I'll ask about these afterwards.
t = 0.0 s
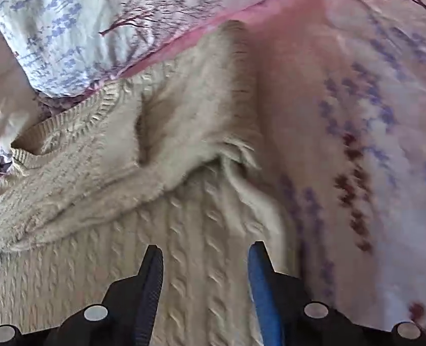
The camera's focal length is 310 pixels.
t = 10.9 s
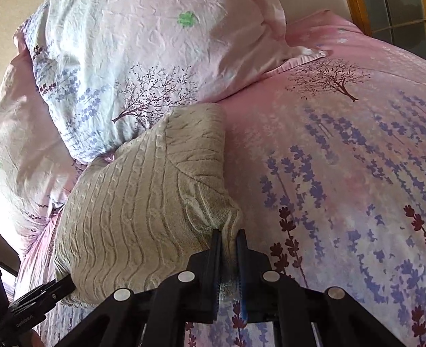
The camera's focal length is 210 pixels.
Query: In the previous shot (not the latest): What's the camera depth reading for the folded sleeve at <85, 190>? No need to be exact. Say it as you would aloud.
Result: twenty-five centimetres
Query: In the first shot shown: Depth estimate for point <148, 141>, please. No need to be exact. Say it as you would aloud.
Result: twenty-four centimetres
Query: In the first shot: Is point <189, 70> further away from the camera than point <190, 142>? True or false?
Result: true
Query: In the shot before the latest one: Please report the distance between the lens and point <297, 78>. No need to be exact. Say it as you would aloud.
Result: twenty-one centimetres
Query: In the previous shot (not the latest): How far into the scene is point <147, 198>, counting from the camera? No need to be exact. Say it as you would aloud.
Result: twenty-one centimetres
